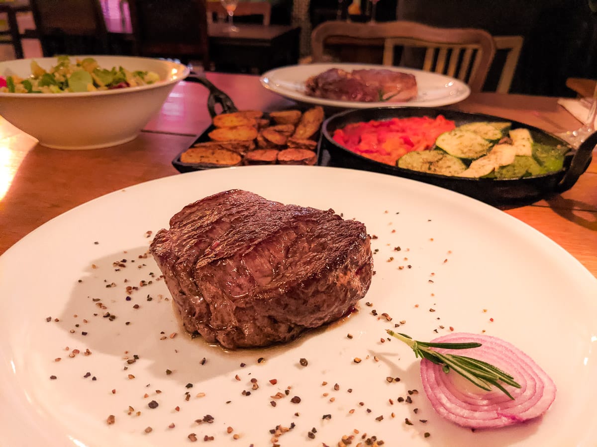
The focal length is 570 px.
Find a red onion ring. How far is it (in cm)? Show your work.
Location: (493, 399)
Edges: (421, 376), (554, 393)
Span in pixels = sqrt((554 - 421)^2 + (393 - 376)^2) = 134 px
True span: about 5.9 cm
Distance from the camera = focal length * true span / span in pixels = 570 * 5.9 / 134 = 25.1 cm
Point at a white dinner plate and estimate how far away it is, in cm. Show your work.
Location: (426, 86)
Edges: (260, 81), (468, 92)
Span in pixels = sqrt((468 - 260)^2 + (92 - 81)^2) = 208 px
True span: about 24.4 cm
Distance from the camera = focal length * true span / span in pixels = 570 * 24.4 / 208 = 66.9 cm
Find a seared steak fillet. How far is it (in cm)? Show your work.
Location: (260, 268)
Edges: (158, 264), (370, 270)
Span in pixels = sqrt((370 - 158)^2 + (270 - 264)^2) = 212 px
True span: about 10.8 cm
Distance from the camera = focal length * true span / span in pixels = 570 * 10.8 / 212 = 29.0 cm
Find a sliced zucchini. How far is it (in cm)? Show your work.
Location: (432, 163)
Edges: (398, 159), (465, 166)
Span in pixels = sqrt((465 - 398)^2 + (166 - 159)^2) = 67 px
True span: about 5.3 cm
Distance from the camera = focal length * true span / span in pixels = 570 * 5.3 / 67 = 45.1 cm
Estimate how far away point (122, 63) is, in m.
0.588
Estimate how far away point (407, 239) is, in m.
0.353
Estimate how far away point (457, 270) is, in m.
0.325
